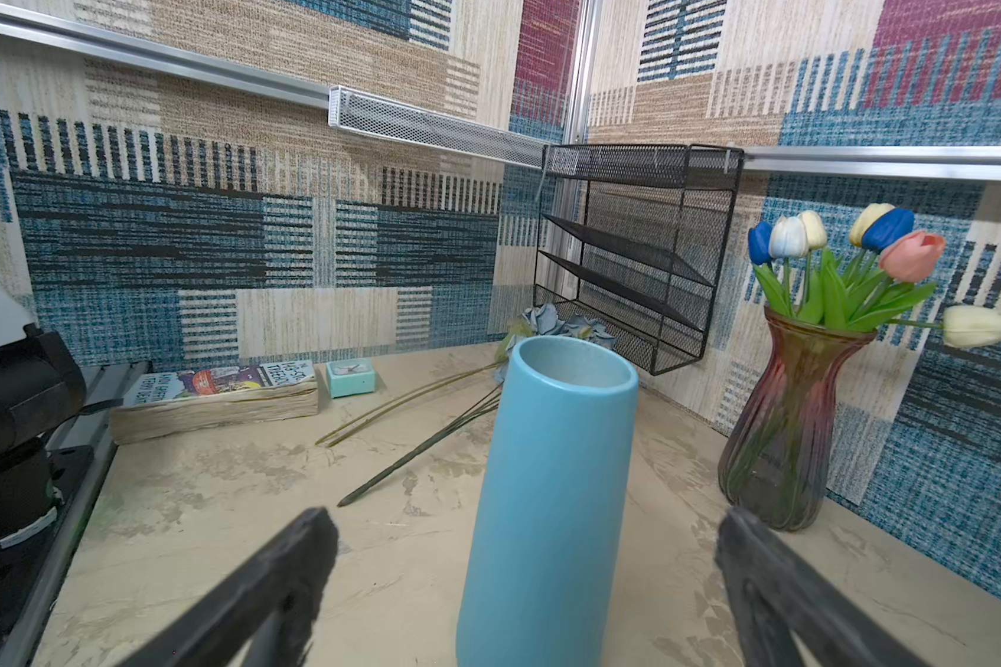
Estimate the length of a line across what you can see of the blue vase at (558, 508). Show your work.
Actual size ≈ 8.1 cm
Endpoints: (480, 496), (622, 519)
Size in pixels = √((622 - 480)² + (519 - 496)²) = 144 px
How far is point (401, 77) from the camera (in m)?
0.678
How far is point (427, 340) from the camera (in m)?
0.840
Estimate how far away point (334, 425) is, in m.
0.508
